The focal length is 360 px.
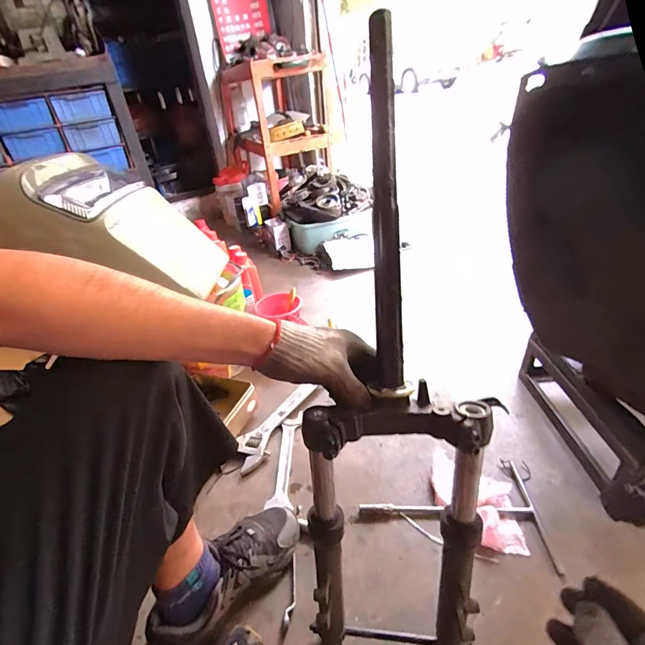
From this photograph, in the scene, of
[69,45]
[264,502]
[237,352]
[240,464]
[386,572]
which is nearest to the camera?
[237,352]

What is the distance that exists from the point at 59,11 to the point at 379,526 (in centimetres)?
189.9

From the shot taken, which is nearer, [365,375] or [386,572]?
[365,375]

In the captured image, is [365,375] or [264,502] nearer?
[365,375]

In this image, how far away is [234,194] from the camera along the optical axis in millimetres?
2130

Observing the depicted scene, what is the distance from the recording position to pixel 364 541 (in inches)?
25.40

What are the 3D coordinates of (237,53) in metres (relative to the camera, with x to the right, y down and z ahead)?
(-0.498, -1.546, 2.141)

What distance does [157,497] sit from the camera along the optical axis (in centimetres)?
31.8

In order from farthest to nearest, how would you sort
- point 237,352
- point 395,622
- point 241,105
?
1. point 241,105
2. point 395,622
3. point 237,352

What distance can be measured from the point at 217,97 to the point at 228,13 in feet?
1.390

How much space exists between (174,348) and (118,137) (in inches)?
67.22

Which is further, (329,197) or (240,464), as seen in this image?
(329,197)

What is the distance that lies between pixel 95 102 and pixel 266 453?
61.40 inches

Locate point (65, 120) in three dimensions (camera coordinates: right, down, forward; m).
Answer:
(-1.054, -0.822, 1.456)

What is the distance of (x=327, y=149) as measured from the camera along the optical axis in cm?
226.5

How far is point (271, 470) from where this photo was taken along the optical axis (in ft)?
2.531

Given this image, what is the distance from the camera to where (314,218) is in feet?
5.574

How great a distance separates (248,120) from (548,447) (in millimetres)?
2260

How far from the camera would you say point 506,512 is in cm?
66.8

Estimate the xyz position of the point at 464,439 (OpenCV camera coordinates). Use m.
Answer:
(0.134, 0.113, 0.353)

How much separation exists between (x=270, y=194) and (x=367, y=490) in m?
1.750

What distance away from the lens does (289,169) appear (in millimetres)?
2400

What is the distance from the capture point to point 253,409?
894mm
